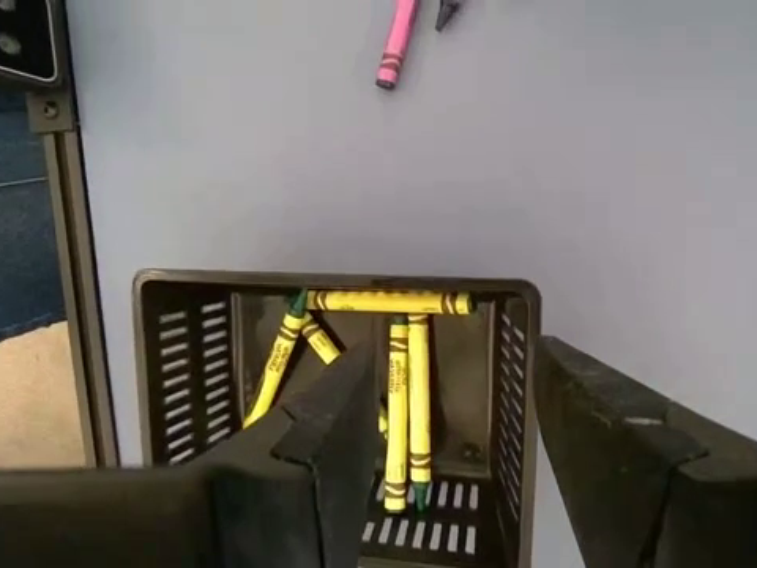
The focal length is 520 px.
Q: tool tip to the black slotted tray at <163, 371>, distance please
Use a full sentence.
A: The distance separating the black slotted tray at <163, 371> from the fingertips is 152 millimetres.
